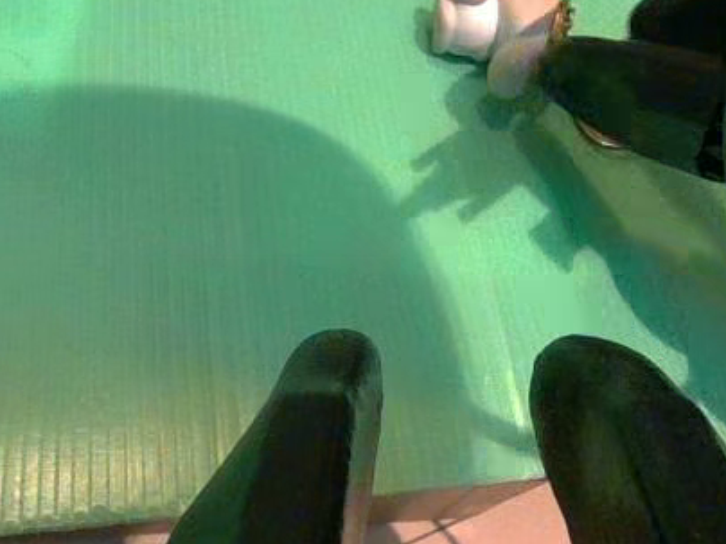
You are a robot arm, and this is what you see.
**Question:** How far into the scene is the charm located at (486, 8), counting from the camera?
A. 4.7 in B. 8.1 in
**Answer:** B

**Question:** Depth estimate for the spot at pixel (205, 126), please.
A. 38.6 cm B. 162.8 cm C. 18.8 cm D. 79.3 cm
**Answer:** C

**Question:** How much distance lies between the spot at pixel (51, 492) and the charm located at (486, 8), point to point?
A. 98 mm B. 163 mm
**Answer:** B

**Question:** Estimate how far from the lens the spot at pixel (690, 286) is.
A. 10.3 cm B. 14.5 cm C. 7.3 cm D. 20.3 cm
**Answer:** D

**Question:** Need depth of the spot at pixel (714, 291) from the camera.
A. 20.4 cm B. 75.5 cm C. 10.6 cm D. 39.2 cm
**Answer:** A

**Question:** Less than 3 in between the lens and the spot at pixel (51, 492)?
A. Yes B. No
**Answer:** B

